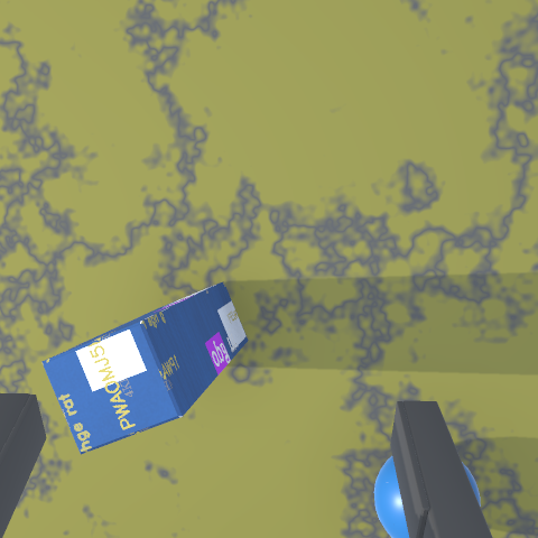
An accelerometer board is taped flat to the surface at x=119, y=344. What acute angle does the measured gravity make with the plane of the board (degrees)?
90
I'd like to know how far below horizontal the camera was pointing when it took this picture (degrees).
81
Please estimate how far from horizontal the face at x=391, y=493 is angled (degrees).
52
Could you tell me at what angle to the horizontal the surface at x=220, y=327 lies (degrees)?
90
